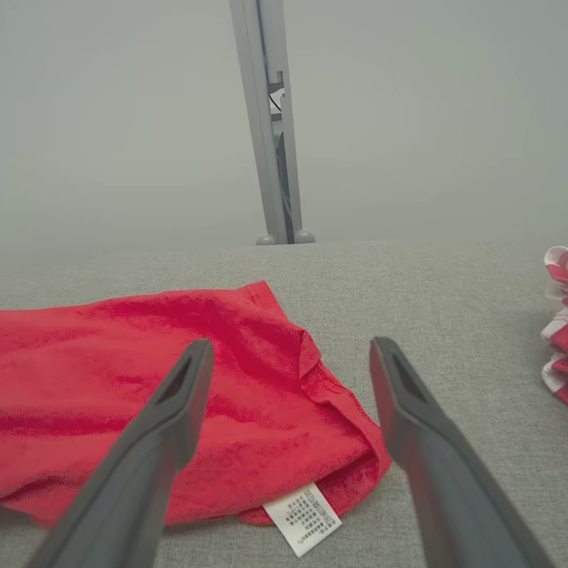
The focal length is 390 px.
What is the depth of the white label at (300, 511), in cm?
18.1
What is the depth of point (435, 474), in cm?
6.9
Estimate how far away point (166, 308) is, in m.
0.284
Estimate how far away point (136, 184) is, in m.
0.706
